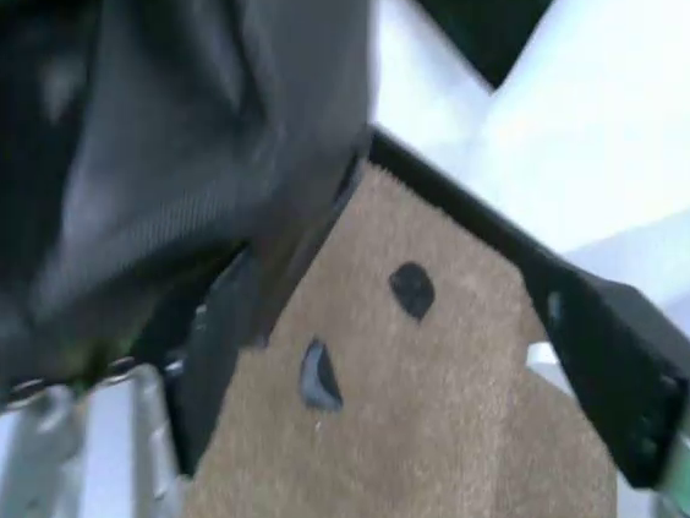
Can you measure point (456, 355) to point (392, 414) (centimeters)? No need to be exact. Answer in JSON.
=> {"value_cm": 12}
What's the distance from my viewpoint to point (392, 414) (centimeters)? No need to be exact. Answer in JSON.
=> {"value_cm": 49}
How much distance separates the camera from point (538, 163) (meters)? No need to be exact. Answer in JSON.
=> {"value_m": 0.50}
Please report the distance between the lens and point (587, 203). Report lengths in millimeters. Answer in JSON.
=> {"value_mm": 500}
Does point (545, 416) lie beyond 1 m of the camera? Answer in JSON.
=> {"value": false}
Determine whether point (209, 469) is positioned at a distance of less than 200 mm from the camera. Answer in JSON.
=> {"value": false}
